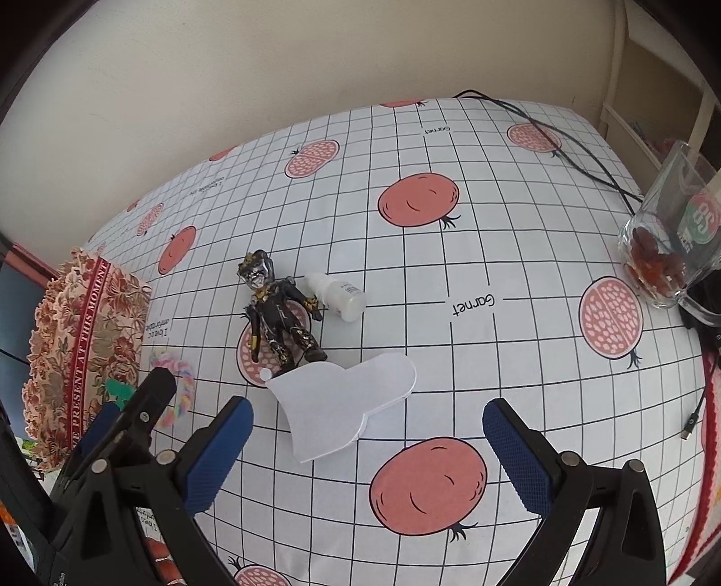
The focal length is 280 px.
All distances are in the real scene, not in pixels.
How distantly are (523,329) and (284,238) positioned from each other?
0.678 ft

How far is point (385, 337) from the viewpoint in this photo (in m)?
0.18

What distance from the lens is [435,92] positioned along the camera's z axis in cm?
31.3

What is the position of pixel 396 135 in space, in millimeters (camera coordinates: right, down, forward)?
(34, -204, 260)

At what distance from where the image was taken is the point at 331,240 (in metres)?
0.22

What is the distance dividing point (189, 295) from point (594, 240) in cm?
38.1

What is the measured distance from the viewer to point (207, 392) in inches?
7.80

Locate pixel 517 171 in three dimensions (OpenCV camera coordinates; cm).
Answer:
(14.2, -13.7, 20.6)

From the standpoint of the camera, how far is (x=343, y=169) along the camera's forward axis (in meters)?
0.25

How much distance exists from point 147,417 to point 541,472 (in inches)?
6.37

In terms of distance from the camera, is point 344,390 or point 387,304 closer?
point 344,390

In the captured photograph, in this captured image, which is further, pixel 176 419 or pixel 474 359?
pixel 176 419

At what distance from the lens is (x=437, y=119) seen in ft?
0.85

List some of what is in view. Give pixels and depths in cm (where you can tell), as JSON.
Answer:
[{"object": "glass mug", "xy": [667, 243]}, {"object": "white checked cloth", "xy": [451, 252], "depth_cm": 19.2}, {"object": "small white plastic bottle", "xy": [338, 297], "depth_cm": 17.5}, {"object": "black cable", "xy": [563, 148]}]

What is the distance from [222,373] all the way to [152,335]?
0.13 metres

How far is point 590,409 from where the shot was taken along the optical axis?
0.13 meters

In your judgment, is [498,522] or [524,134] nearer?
[498,522]

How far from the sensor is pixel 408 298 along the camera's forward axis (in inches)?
7.35
